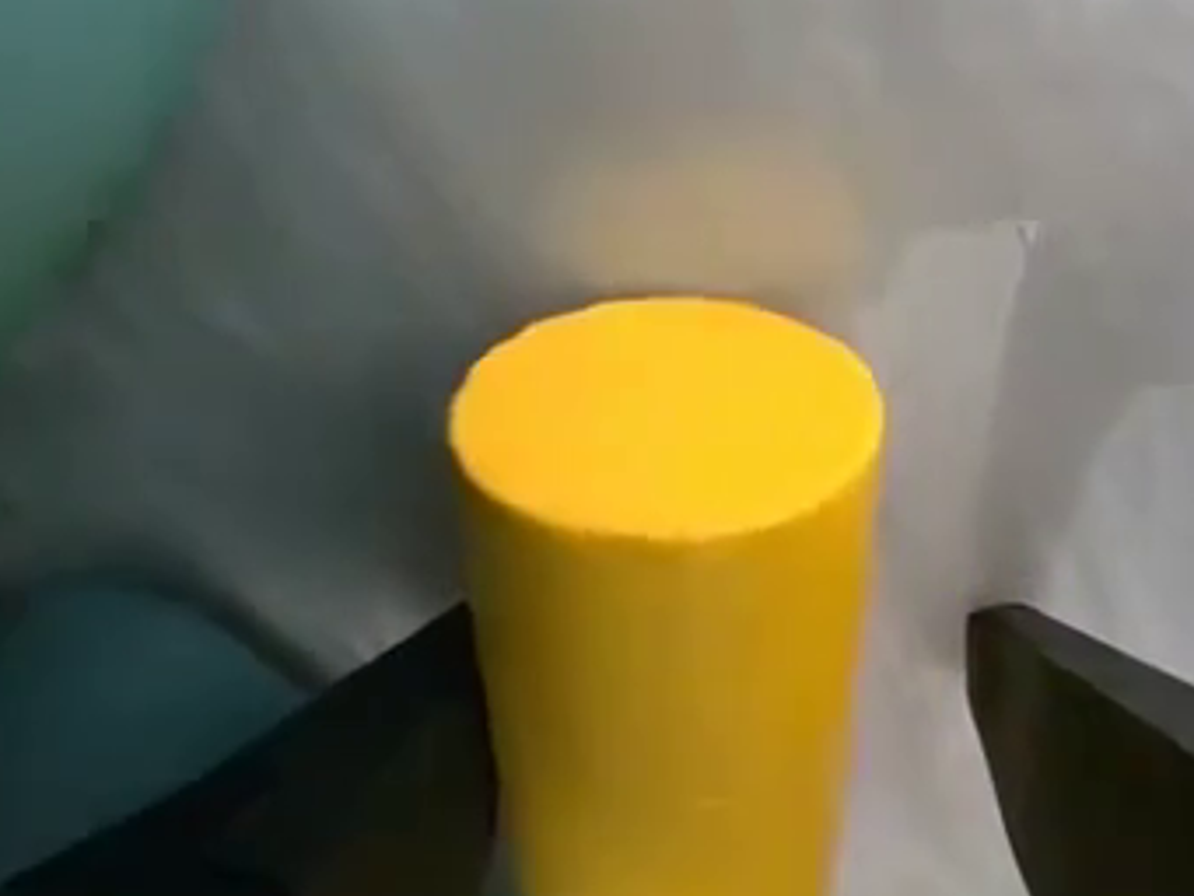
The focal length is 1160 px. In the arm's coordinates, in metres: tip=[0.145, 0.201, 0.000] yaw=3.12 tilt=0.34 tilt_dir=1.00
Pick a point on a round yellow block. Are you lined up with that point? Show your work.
Round yellow block: pixel (667, 421)
Where the gripper would land: (758, 659)
Error right in the image: about -0.007 m
Error up in the image: about 0.035 m
Image right, in the arm's axes = (cos(yaw), sin(yaw)) = (cos(3.12), sin(3.12)) = (-1.000, 0.022)
Image up, in the arm's axes = (-sin(yaw), cos(yaw)) = (-0.022, -1.000)
Move = error right * image right + error up * image up = -0.007 * (-1.000, 0.022) + 0.035 * (-0.022, -1.000) = (0.006, -0.035) m
New position = tip + move = (0.145, 0.201) + (0.006, -0.035) = (0.151, 0.166) m
Distance to move = sqrt(0.006^2 + (-0.035)^2) = 0.036 m
Lined up (within 0.02 m)? 0.036 >= 0.02, so no
